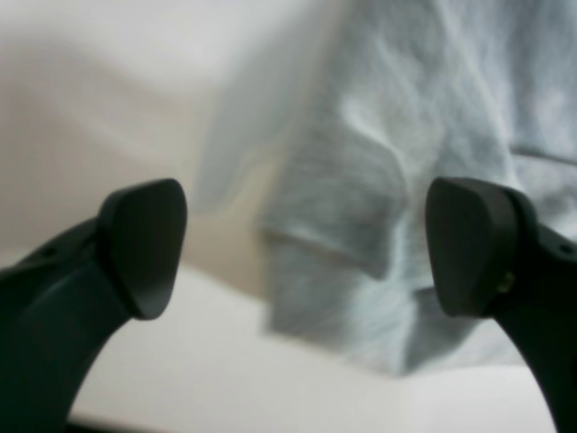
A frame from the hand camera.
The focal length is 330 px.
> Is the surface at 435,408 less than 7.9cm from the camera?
No.
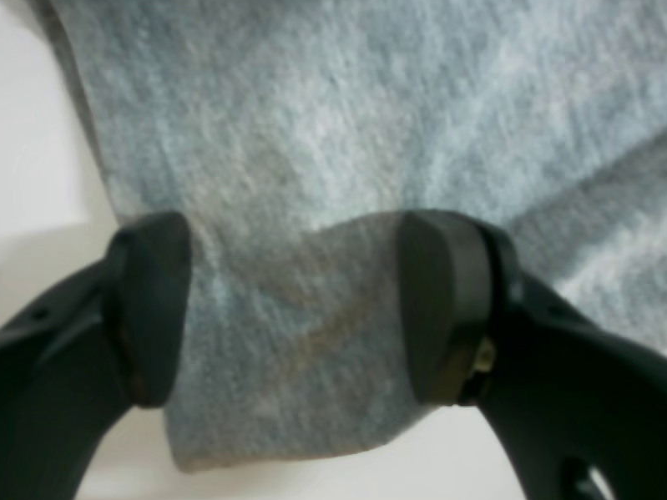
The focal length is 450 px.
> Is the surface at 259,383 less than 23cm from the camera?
Yes.
